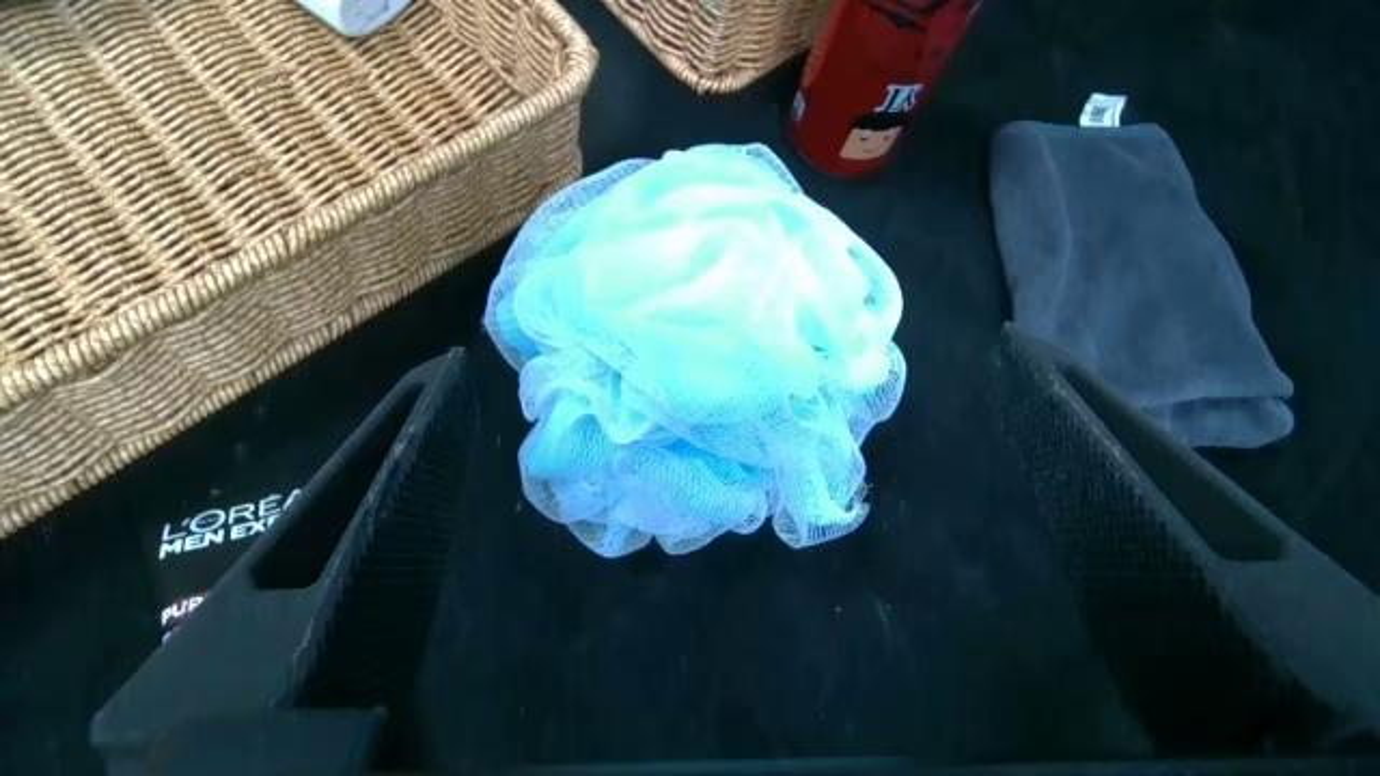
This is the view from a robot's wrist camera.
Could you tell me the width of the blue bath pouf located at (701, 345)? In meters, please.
Roughly 0.128 meters.
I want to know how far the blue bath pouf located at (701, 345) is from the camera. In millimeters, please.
Roughly 196 millimeters.
